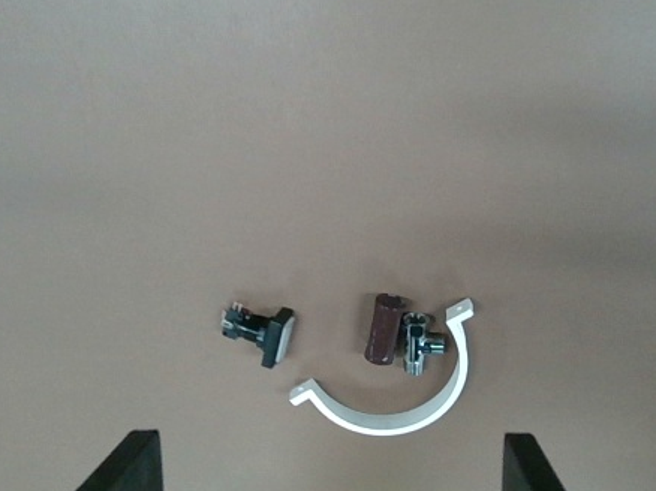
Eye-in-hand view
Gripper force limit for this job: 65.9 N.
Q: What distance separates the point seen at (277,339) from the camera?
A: 54.8 centimeters
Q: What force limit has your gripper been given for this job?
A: 65.9 N
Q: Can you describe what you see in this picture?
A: A few small parts, including a curved strip, a cylinder, a shiny metal fitting and a dark knob-like piece, lie on a plain surface, with two dark gripper tips at the bottom edge.
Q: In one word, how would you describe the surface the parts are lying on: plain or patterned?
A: Plain
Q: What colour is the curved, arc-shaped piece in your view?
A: The curved piece is white.
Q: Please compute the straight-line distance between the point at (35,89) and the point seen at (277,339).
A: 30.5 centimeters
